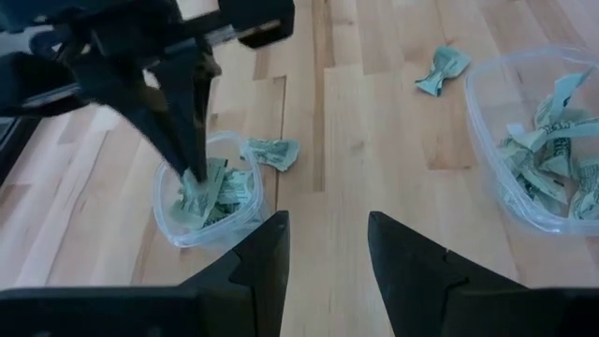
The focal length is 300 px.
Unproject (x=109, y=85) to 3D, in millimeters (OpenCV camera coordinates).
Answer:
(-107, -48, 167)

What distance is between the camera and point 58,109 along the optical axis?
8.22 inches

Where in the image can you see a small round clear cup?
(245, 211)

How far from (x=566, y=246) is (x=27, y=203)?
513 mm

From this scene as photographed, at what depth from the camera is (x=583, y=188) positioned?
0.681ft

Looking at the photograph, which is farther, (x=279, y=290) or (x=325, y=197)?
(x=325, y=197)

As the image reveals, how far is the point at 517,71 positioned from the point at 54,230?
0.488 metres

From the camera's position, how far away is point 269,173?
11.35 inches

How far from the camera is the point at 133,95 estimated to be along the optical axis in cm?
17.3

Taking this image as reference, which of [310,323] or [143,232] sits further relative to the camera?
[143,232]

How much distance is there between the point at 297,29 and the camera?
1.276 feet

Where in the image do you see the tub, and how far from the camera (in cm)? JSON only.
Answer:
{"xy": [533, 140], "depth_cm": 21.4}

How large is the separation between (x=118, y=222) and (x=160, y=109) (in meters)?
0.171

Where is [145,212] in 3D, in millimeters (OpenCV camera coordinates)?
(-155, 41, 298)

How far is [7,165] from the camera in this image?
1.242 ft

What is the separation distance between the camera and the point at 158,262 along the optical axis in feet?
0.878

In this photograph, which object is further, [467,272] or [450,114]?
[450,114]

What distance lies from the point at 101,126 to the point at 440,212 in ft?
1.316

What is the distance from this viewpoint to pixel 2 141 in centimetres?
38.5
